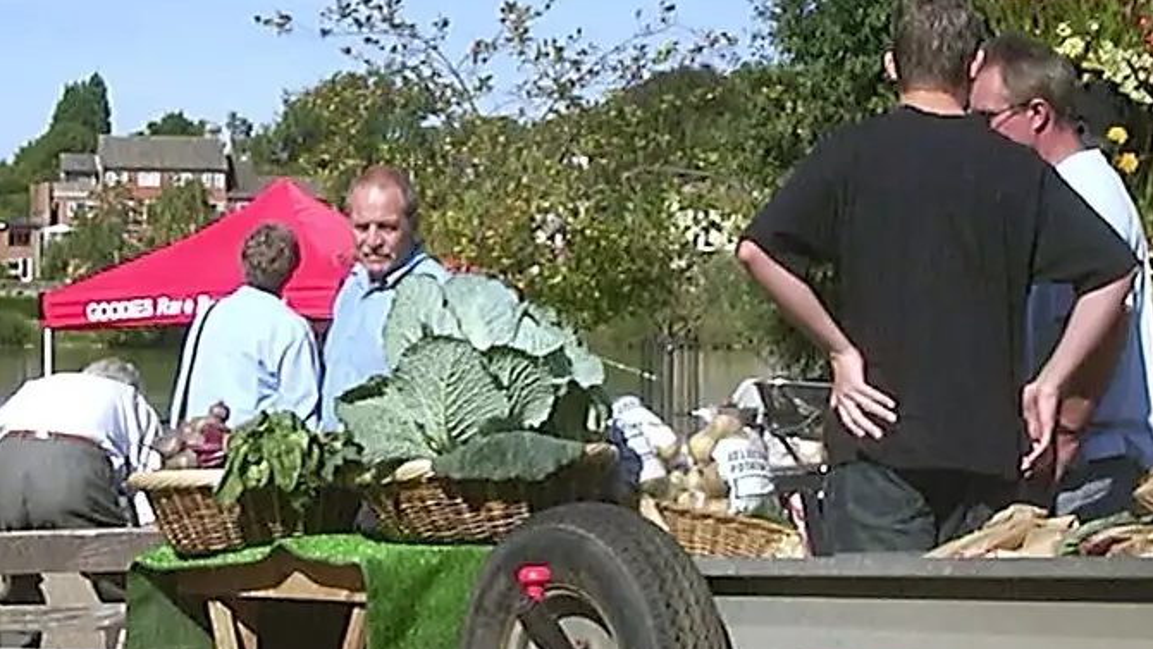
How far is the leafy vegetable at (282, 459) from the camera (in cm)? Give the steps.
Edges: (224, 455), (363, 464)
True span ≈ 38.0 cm
Span in pixels = sqrt((363 - 224)^2 + (464 - 455)^2) = 139 px
Focal length ≈ 2590 px
Depth = focal length * true span / span in pixels = 2590 * 38.0 / 139 = 708.1 cm
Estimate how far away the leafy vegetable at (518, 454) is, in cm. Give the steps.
Edges: (435, 457), (581, 457)
True span ≈ 37.0 cm
Span in pixels = 581 - 435 = 146 px
Depth = focal length * true span / span in pixels = 2590 * 37.0 / 146 = 656.4 cm
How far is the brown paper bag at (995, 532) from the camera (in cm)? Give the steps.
Edges: (929, 553), (1055, 550)
True span ≈ 23.7 cm
Span in pixels = sqrt((1055 - 929)^2 + (553 - 550)^2) = 126 px
Depth = focal length * true span / span in pixels = 2590 * 23.7 / 126 = 487.2 cm
